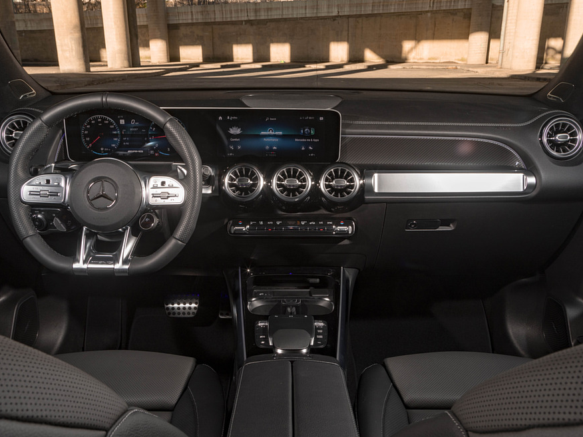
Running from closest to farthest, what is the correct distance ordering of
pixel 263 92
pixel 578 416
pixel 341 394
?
pixel 578 416, pixel 341 394, pixel 263 92

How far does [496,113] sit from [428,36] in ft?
6.19

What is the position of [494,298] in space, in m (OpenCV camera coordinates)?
(1.15, 0.46, 2.83)

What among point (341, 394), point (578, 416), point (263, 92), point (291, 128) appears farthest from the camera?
point (263, 92)

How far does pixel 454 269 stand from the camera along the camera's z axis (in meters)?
2.56

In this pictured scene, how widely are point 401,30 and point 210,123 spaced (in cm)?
233

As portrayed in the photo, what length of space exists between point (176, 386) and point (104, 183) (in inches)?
29.1

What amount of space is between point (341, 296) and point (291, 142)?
787 millimetres

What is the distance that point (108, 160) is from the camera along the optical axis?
64.1 inches

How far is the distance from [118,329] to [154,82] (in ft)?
4.58

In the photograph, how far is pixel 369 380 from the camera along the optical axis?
185 cm

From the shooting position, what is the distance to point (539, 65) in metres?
2.73

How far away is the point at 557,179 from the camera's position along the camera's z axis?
2.20 metres

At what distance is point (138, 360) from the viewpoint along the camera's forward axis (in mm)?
1796

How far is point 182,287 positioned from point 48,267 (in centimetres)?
120

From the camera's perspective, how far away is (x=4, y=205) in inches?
88.4

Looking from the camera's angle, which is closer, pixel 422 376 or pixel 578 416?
pixel 578 416

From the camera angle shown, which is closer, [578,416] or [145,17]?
[578,416]

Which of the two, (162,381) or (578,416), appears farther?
(162,381)

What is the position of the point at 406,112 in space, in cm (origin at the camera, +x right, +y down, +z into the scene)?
(53, -49, 231)

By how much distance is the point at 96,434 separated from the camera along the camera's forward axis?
23.0 inches

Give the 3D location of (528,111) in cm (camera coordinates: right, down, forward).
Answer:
(111, -50, 235)

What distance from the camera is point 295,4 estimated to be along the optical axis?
9.20ft
